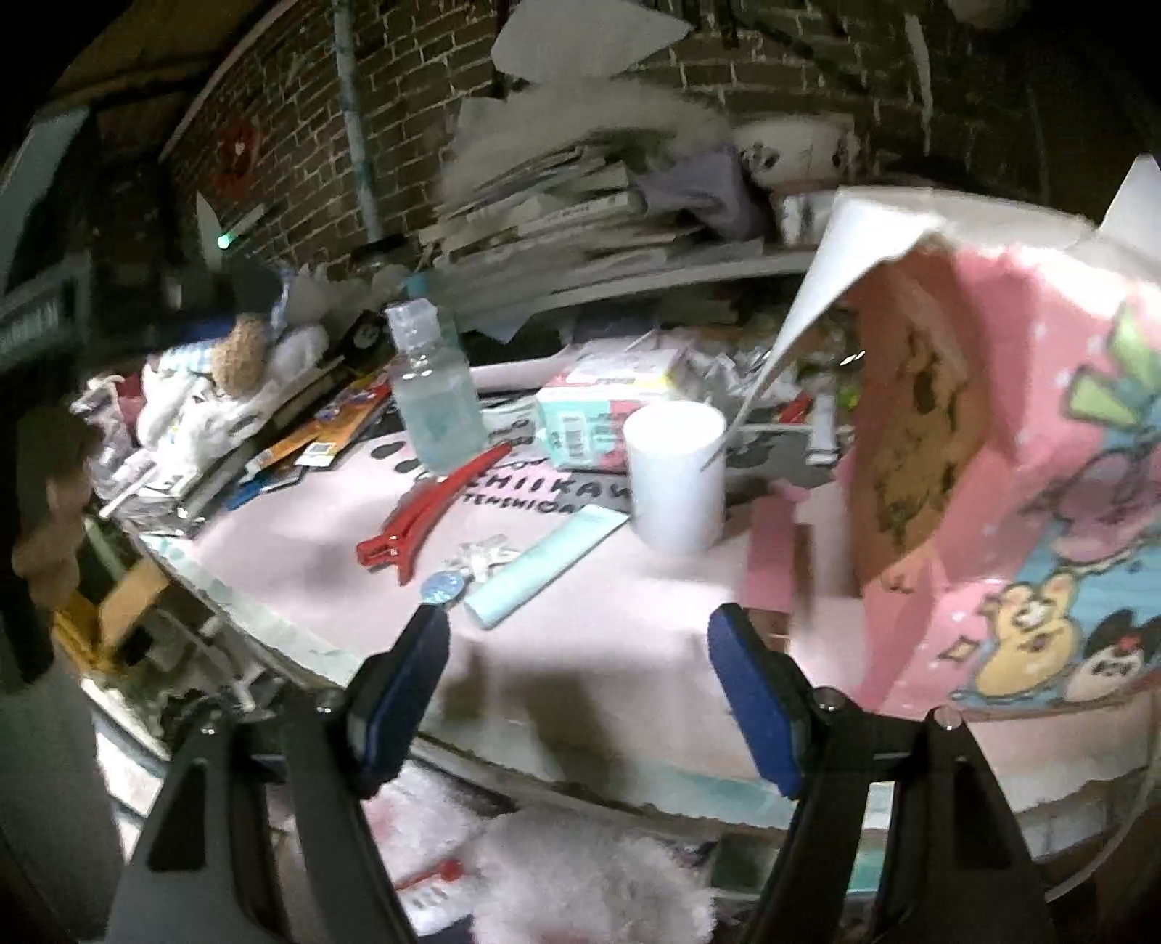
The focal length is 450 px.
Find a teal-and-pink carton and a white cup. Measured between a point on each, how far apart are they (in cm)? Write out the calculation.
Teal-and-pink carton: pixel (601, 417), depth ≈ 21.7 cm
White cup: pixel (674, 486), depth ≈ 16.4 cm
Gap across the image ≈ 4.2 cm
Depth gap = 21.7 − 16.4 = 5.3 cm
Total distance = √(gap across the image² + depth gap²) = √(4.2² + 5.3²) = 6.8 cm
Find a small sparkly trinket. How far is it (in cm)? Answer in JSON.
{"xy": [442, 588], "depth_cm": 17.7}
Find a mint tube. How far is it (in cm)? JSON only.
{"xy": [545, 567], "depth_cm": 17.7}
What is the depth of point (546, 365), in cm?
33.5
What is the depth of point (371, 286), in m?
0.543
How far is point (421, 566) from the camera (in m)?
0.204
